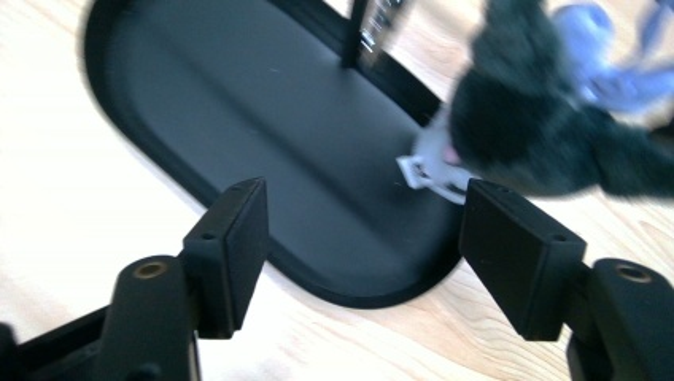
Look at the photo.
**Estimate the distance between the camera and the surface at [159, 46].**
around 0.251 meters

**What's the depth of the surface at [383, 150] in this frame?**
around 0.253 meters

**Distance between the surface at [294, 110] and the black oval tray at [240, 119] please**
around 0.039 meters

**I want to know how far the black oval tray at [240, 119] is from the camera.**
around 0.249 meters

